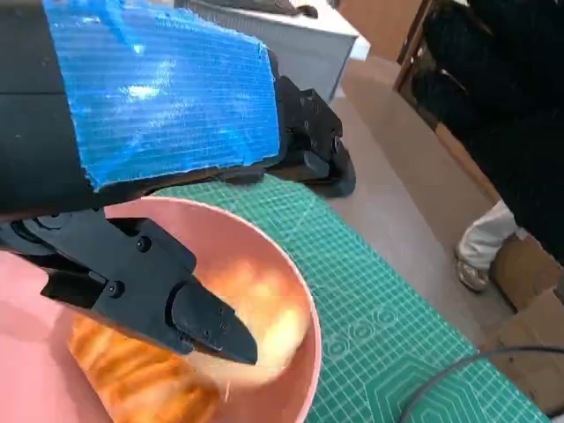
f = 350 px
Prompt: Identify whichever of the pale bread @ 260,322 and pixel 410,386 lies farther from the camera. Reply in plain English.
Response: From the camera's viewpoint, the farther of the pale bread @ 260,322 and pixel 410,386 is pixel 410,386.

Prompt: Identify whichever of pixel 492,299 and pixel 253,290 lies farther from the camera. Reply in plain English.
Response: From the camera's viewpoint, the farther of pixel 492,299 and pixel 253,290 is pixel 492,299.

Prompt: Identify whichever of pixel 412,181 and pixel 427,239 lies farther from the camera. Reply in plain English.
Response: From the camera's viewpoint, the farther of pixel 412,181 and pixel 427,239 is pixel 412,181.

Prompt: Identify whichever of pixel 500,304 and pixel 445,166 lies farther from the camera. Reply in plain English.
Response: From the camera's viewpoint, the farther of pixel 500,304 and pixel 445,166 is pixel 445,166.

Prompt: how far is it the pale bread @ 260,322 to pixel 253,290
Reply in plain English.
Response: Taking depth into account, the pale bread @ 260,322 and pixel 253,290 are 0.03 meters apart.

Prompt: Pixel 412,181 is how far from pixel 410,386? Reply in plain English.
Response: The distance separating pixel 410,386 and pixel 412,181 is roughly 1.94 meters.

